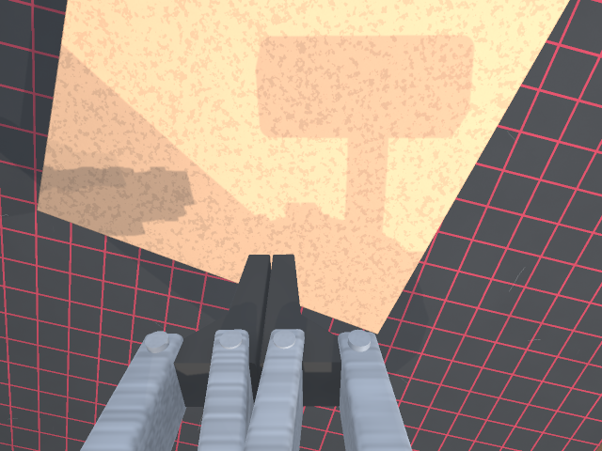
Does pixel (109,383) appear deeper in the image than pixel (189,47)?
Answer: yes
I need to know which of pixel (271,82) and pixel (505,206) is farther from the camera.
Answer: pixel (505,206)
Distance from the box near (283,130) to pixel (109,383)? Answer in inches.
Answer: approximately 11.1 inches
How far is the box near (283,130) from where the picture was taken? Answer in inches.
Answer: approximately 6.6 inches
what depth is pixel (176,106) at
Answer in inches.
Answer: approximately 6.5 inches
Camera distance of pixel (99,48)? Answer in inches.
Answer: approximately 6.2 inches
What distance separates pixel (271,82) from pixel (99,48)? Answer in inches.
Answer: approximately 2.9 inches
